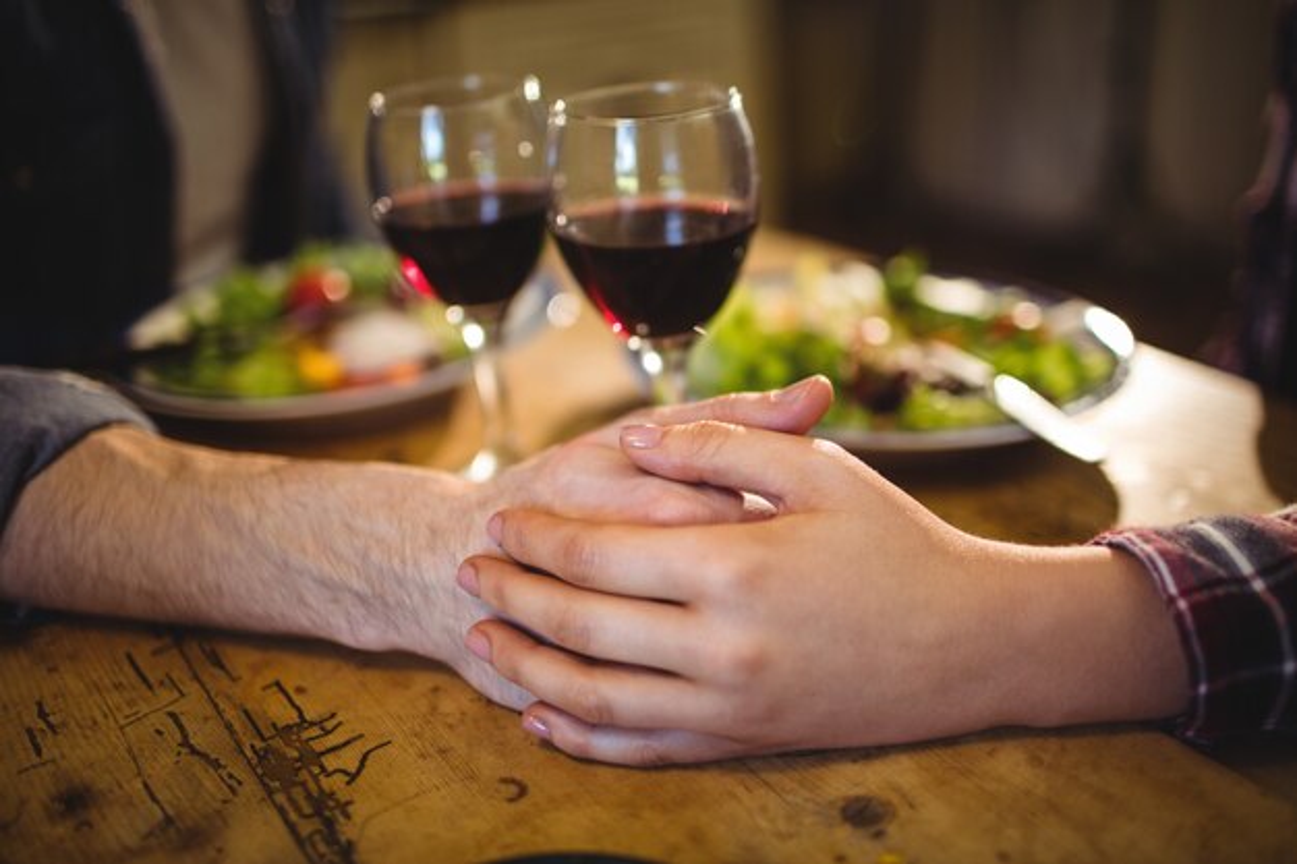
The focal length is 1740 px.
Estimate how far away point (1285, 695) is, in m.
0.681
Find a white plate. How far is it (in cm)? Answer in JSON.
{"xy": [349, 396], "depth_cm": 96.6}
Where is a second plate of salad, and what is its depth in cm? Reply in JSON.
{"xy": [898, 359], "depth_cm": 97.1}
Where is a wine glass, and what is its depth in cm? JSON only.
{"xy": [463, 212], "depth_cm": 87.9}
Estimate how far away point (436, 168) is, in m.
0.879
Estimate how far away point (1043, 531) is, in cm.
82.5
